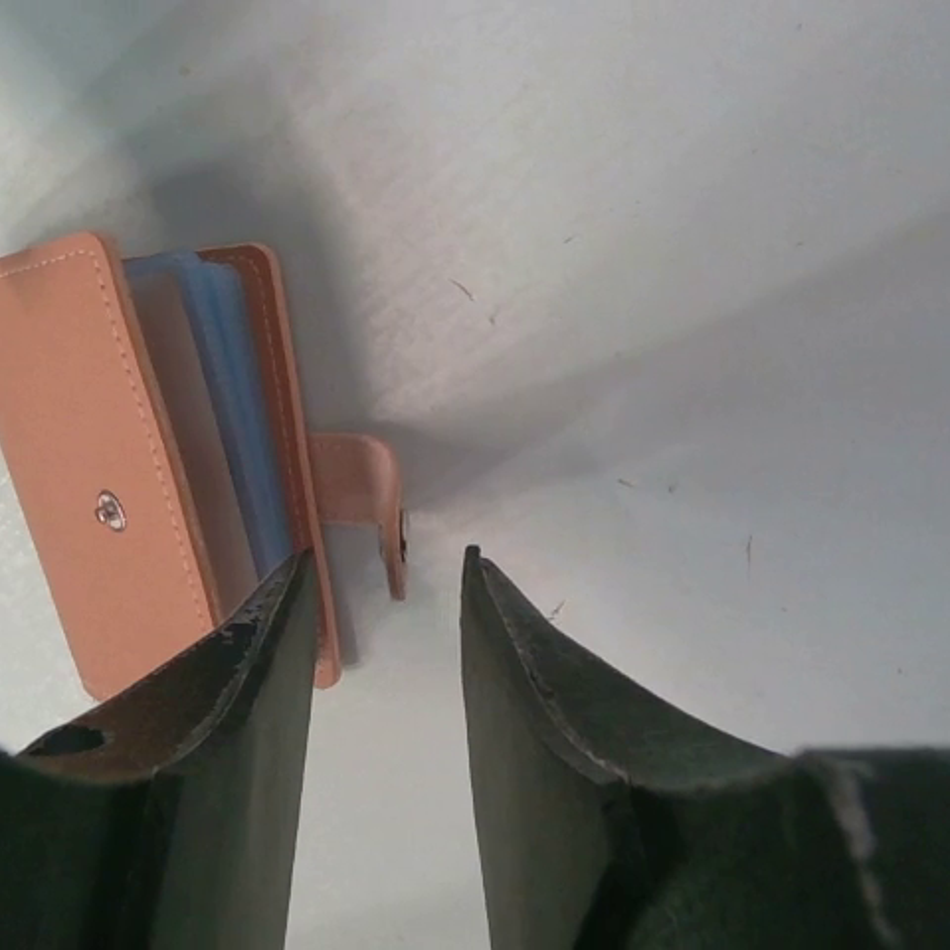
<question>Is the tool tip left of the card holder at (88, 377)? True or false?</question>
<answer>false</answer>
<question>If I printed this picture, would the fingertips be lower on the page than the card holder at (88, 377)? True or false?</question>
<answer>true</answer>
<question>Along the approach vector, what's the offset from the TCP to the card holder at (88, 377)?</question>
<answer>3.1 centimeters</answer>
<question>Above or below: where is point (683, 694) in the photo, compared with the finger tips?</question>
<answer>below</answer>
